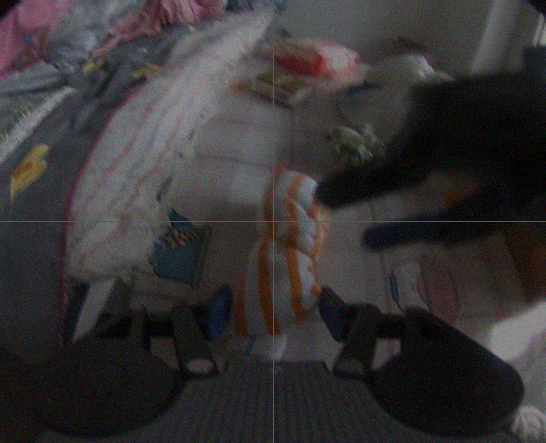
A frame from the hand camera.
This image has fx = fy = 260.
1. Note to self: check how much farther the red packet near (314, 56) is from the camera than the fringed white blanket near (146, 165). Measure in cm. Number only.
24.1
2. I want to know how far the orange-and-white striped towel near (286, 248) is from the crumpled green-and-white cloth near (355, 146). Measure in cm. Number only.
14.4
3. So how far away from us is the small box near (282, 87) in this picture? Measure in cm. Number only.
30.7
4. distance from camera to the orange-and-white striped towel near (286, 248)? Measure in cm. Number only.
14.0
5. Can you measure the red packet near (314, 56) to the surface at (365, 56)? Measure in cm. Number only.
168.3
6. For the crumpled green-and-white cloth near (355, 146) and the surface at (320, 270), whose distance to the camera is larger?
crumpled green-and-white cloth near (355, 146)
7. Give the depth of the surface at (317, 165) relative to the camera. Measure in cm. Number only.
25.4
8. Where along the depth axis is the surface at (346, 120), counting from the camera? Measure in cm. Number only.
31.3
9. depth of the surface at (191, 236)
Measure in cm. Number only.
18.5
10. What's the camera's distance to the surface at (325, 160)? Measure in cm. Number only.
26.2
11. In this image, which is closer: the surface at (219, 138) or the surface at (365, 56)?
surface at (219, 138)
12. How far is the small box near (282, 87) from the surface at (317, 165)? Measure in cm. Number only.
14.3
